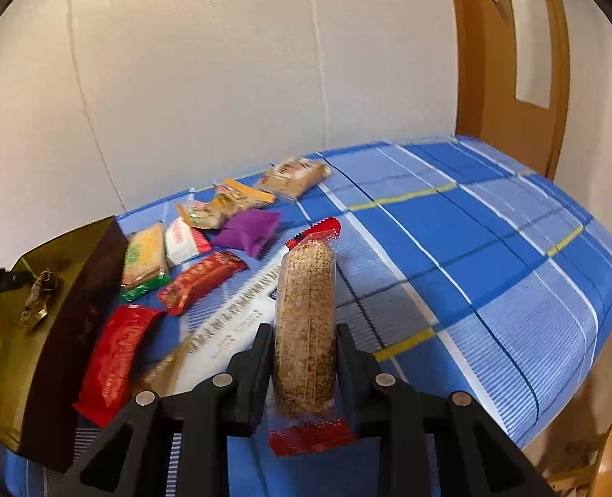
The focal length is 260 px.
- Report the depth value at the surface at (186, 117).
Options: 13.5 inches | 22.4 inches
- 13.5 inches
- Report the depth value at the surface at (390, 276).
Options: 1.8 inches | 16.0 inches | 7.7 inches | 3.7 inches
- 7.7 inches
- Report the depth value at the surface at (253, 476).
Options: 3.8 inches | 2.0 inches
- 3.8 inches
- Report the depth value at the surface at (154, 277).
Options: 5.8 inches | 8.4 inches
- 8.4 inches
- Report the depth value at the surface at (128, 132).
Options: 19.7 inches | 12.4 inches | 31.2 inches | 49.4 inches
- 12.4 inches
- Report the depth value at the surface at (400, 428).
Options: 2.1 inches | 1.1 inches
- 2.1 inches
